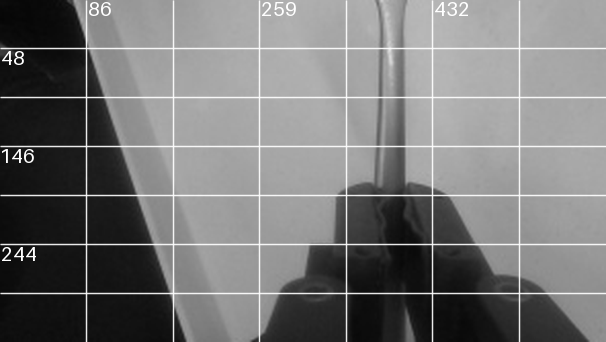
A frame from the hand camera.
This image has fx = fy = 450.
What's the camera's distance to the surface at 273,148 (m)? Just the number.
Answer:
0.169
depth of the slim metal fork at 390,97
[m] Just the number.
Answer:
0.087
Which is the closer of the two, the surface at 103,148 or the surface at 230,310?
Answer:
surface at 230,310
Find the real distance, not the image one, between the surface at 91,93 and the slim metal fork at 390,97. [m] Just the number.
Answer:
0.167
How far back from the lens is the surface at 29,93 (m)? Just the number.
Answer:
0.225
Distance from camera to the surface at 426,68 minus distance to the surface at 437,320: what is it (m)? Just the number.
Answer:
0.084
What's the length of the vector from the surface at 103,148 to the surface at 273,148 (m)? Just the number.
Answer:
0.081
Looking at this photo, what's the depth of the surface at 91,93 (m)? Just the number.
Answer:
0.210
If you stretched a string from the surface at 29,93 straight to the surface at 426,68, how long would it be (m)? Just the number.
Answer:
0.186
